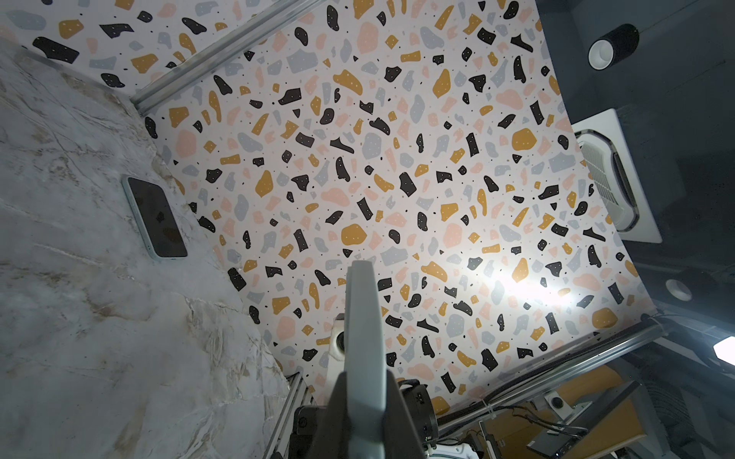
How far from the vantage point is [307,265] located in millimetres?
682

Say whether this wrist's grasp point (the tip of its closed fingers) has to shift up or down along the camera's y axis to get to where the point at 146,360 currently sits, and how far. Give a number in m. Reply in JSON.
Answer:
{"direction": "down", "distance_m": 0.099}

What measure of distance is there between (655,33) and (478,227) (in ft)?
8.768

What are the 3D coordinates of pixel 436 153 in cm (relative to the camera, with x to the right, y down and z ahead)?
(19.2, -21.5, 66.7)

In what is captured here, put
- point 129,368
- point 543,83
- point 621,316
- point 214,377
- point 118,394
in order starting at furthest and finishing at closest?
point 621,316 → point 543,83 → point 214,377 → point 129,368 → point 118,394

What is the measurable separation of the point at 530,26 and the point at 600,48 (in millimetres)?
1430

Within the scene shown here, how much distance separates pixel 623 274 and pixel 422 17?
81.3 cm

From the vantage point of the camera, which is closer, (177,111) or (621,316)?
(177,111)

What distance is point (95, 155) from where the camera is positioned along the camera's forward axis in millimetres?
418

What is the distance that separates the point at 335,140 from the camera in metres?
0.649

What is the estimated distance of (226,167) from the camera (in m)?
0.645

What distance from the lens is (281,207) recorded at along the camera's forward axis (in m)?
0.663

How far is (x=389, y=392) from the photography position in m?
0.080

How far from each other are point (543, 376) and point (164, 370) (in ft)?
2.728

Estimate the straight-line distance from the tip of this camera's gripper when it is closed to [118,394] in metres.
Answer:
0.375

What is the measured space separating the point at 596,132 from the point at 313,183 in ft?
7.493

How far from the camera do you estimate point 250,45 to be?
0.605 meters

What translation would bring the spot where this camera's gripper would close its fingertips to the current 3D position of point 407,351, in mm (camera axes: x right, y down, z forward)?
(123, 229, 615)

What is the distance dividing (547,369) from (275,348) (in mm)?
729

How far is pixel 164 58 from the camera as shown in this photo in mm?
551

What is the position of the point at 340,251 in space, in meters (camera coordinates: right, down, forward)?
(-0.059, 0.024, 0.683)

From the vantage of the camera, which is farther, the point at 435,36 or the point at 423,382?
the point at 423,382

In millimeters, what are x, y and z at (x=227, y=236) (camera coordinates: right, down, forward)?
(-348, -13, 664)

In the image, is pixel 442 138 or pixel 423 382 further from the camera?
pixel 423 382

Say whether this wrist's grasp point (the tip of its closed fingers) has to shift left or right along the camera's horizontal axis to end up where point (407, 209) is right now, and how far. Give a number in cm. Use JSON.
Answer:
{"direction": "right", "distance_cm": 11.9}

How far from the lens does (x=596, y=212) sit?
0.695 metres

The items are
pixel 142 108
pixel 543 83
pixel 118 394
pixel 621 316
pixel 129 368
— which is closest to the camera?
pixel 118 394
